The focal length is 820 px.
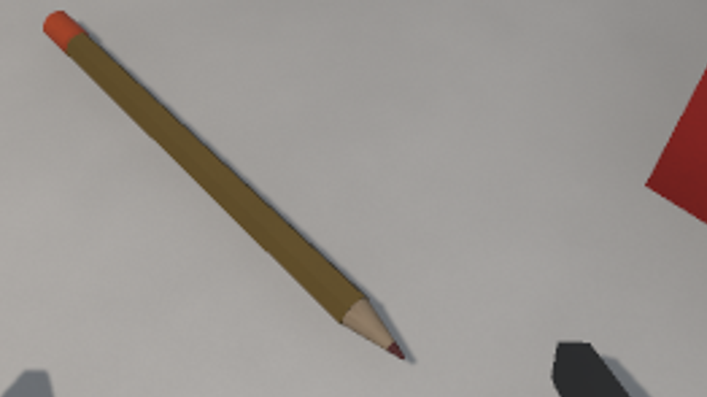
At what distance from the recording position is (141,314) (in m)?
0.157

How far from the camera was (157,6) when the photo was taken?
20.9cm

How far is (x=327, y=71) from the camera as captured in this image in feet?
0.648

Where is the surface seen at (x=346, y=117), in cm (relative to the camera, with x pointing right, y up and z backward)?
(-0.2, 1.9, -18.9)

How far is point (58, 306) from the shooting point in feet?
0.514

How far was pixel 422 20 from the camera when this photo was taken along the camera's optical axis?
0.210 metres

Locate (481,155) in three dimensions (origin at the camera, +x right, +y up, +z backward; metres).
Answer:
(0.027, 0.010, -0.185)

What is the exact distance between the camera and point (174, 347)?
154 mm

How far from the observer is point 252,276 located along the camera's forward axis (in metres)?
0.164

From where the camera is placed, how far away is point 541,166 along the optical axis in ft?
0.604
